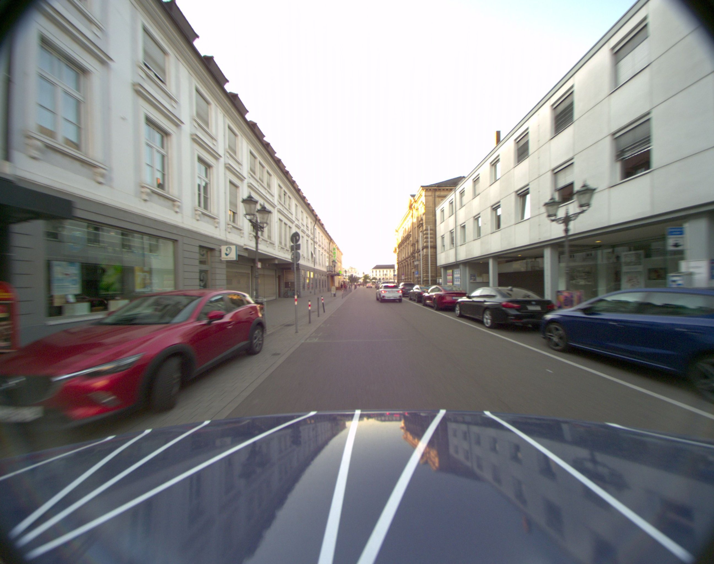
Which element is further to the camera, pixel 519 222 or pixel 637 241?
pixel 519 222

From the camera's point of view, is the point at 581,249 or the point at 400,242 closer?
the point at 581,249

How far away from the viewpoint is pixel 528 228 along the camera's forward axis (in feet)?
50.2

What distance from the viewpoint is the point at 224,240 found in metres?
12.6

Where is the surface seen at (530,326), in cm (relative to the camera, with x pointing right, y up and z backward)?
(504, -122, -731)

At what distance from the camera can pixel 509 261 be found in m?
24.3

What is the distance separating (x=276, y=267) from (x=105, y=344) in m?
23.2

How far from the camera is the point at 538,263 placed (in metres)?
20.2

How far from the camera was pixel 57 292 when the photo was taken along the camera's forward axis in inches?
248

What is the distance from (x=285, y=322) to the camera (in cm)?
1133

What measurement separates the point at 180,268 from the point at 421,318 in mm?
10212

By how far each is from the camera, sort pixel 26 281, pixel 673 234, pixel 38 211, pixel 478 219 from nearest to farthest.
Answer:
pixel 38 211, pixel 26 281, pixel 673 234, pixel 478 219

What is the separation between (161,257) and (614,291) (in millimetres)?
25383

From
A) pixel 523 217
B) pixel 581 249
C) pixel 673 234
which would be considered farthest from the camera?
pixel 523 217

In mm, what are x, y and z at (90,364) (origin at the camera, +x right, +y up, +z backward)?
(-2928, -871, -2737)

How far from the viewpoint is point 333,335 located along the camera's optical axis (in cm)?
829

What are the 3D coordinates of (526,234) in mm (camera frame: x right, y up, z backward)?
(10426, 3109, -15524)

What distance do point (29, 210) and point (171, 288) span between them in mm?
5762

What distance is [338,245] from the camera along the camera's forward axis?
65.3 meters

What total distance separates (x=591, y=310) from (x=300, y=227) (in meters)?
26.2

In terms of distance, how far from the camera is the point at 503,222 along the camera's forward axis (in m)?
18.0

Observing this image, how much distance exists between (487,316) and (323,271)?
3714 cm
